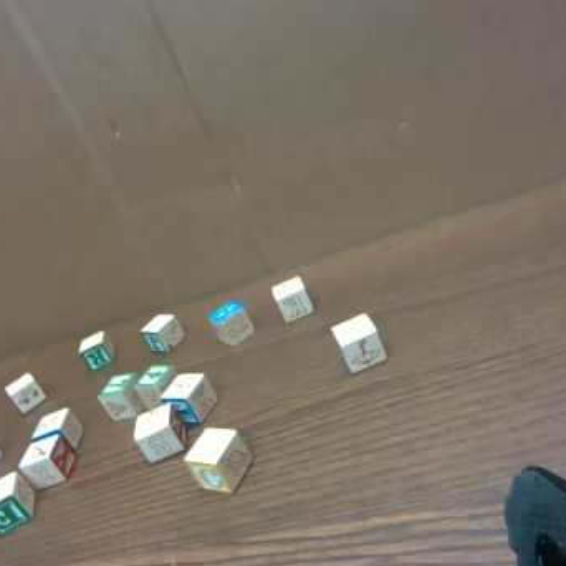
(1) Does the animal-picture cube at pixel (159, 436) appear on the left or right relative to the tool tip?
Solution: left
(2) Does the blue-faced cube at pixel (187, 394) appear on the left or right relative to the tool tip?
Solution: left
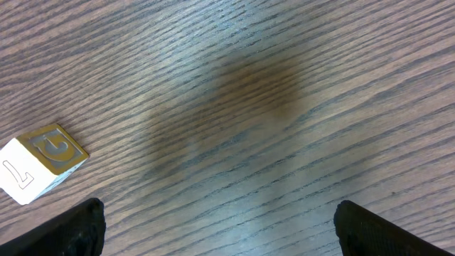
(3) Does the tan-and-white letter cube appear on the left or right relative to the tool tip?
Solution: left
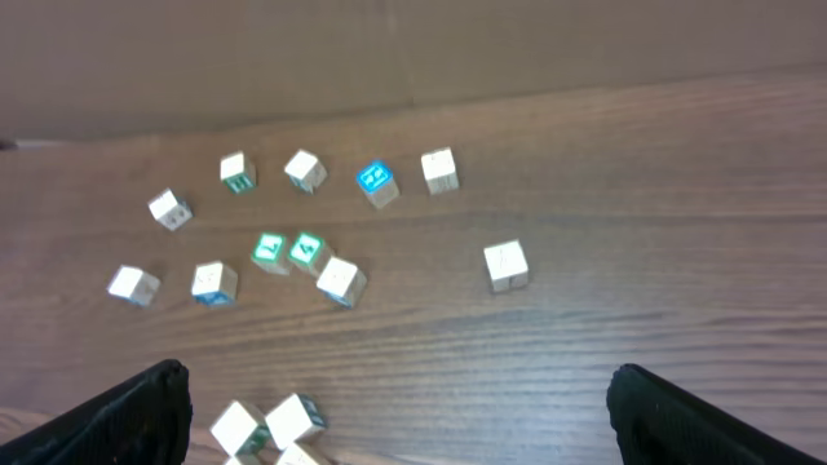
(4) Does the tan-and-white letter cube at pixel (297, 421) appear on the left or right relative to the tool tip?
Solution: left
